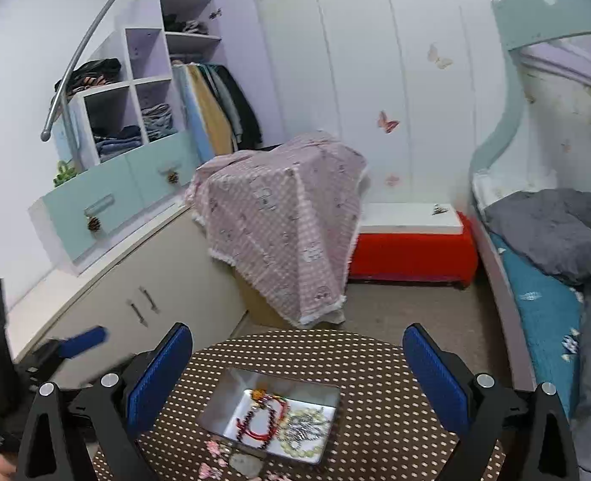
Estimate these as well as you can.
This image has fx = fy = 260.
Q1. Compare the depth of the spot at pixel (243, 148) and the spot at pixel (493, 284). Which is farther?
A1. the spot at pixel (243, 148)

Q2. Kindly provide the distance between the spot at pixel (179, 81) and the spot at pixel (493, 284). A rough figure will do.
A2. 67 inches

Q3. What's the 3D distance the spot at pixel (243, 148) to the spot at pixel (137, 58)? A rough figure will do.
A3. 31 inches

